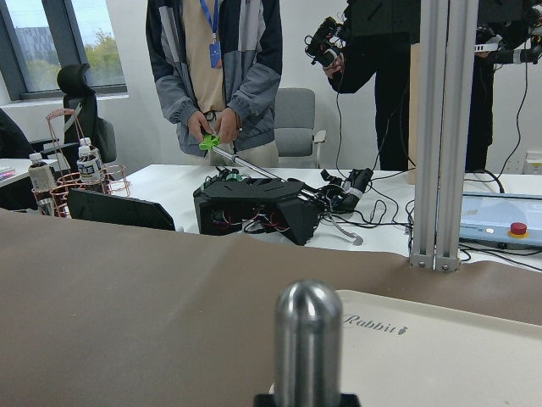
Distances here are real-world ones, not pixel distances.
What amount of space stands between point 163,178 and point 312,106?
129.8 cm

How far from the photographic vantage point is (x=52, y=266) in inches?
29.52

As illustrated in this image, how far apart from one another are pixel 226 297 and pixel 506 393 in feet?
1.215

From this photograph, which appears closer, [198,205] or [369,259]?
[369,259]

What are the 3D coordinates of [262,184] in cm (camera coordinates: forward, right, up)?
(96.9, -2.2, 4.4)

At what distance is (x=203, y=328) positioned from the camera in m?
0.538

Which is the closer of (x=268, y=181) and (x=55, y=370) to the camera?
(x=55, y=370)

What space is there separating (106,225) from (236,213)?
0.313 m

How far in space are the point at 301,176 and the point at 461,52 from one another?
88.3 cm

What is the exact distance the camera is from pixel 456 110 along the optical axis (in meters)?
0.493

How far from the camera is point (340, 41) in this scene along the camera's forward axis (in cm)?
129.5

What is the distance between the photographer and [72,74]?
8.383 feet

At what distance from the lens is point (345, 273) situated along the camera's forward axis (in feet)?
2.020

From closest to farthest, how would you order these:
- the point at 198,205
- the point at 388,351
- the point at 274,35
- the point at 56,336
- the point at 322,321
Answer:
1. the point at 322,321
2. the point at 388,351
3. the point at 56,336
4. the point at 198,205
5. the point at 274,35

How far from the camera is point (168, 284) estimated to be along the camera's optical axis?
64.7cm

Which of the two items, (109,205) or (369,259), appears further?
(109,205)

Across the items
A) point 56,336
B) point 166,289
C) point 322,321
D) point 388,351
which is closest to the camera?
point 322,321

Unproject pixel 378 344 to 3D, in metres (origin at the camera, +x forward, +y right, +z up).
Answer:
(0.472, 0.129, -0.171)

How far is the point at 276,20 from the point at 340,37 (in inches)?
12.86

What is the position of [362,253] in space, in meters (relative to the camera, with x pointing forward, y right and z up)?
(0.660, 0.152, -0.086)

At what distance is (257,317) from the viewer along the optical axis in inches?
21.47

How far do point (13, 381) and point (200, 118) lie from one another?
106.2cm

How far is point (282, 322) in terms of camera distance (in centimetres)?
13.0
